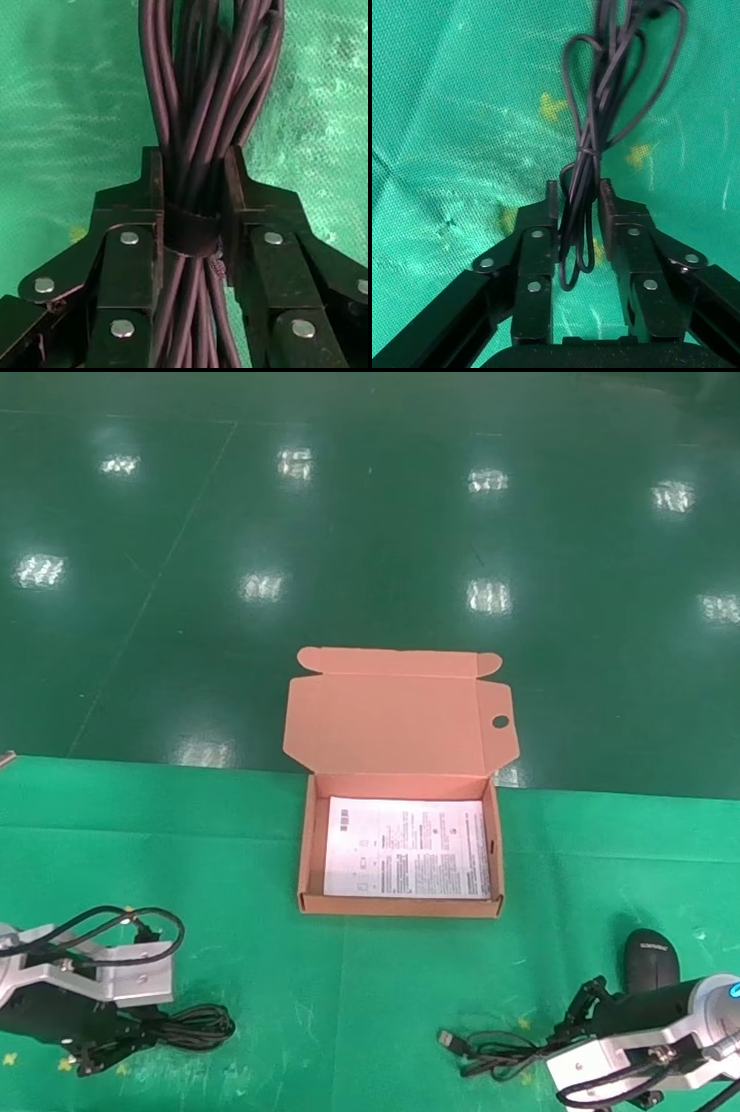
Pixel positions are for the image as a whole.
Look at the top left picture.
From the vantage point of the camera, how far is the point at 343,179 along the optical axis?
0.588ft

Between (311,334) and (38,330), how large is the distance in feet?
0.15

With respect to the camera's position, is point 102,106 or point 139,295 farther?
point 102,106

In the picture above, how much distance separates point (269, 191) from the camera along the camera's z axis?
0.476 ft

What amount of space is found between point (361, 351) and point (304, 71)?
92mm

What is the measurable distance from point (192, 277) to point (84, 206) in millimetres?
46

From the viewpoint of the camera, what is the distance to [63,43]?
0.561 feet

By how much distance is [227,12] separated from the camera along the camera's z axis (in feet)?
0.54

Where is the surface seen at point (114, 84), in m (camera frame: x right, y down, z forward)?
(-0.022, -0.031, 0.174)

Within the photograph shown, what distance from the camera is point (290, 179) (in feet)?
0.59

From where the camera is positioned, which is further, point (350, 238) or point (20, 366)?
point (350, 238)

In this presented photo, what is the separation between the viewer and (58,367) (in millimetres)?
106

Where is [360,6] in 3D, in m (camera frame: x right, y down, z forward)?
(0.052, -0.053, 0.167)

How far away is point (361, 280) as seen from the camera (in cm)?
11.1

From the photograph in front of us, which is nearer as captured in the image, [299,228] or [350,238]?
[299,228]

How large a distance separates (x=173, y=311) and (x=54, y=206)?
53mm

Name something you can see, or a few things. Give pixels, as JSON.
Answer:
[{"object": "data cable", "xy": [205, 84]}]

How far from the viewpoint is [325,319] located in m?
0.10
